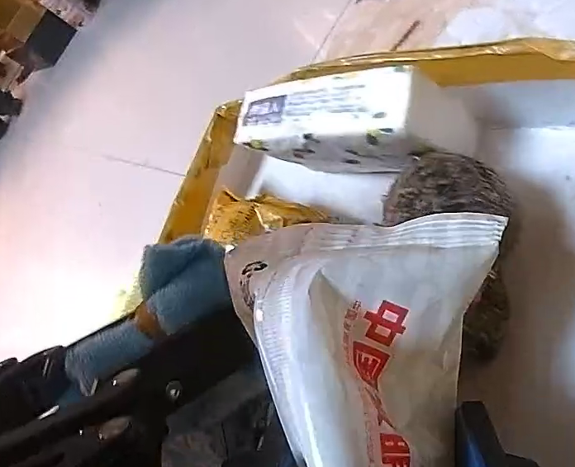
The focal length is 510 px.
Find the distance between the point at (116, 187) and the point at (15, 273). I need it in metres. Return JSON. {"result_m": 0.60}
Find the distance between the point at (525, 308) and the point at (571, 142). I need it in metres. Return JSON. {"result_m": 0.06}
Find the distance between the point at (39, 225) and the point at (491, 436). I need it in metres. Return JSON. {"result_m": 1.67}
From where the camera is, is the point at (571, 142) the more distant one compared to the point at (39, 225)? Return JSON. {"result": false}
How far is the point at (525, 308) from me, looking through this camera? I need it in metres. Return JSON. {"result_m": 0.15}
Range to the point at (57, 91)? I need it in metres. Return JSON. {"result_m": 1.99}
